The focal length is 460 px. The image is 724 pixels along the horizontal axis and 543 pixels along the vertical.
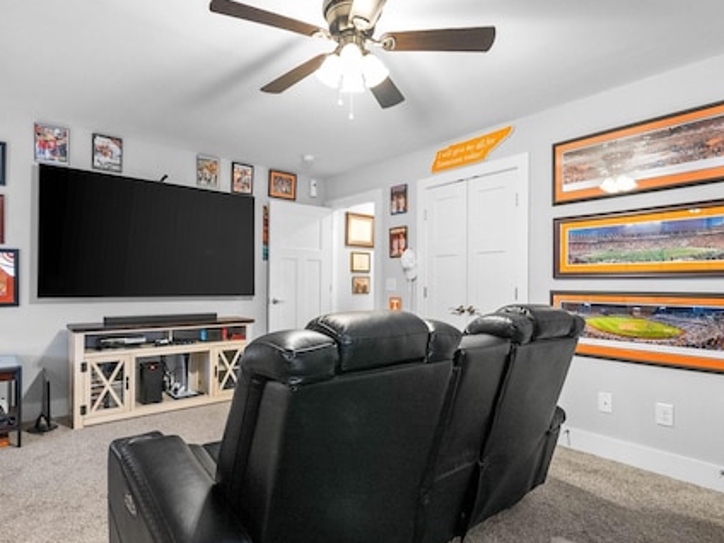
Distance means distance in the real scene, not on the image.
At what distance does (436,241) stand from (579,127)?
1.47 meters

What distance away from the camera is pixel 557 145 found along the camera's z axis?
341 cm

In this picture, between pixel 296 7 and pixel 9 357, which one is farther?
pixel 9 357

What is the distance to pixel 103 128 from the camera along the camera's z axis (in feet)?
12.6

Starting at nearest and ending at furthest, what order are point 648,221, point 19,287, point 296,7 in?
point 296,7 < point 648,221 < point 19,287

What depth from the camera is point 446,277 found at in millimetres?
4166

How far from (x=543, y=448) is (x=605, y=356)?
45.7 inches

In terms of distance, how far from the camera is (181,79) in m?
2.94

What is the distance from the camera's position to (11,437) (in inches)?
120

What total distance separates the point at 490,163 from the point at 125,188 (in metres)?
3.07

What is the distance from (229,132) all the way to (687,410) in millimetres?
3854

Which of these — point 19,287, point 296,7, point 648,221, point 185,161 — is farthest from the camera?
point 185,161

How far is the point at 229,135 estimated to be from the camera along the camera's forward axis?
4.02m

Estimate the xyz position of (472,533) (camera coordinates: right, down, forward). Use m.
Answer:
(0.49, 1.17, 2.02)

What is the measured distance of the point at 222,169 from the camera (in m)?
4.63

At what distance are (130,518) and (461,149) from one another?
367cm

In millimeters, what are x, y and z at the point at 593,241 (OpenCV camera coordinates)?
(1565, -197, 3188)

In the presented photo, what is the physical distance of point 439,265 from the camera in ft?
13.9

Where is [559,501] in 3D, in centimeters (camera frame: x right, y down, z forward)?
(101, 119, 237)

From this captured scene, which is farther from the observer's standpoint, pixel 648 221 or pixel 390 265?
pixel 390 265

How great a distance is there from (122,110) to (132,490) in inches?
125

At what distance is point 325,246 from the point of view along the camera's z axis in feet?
17.5
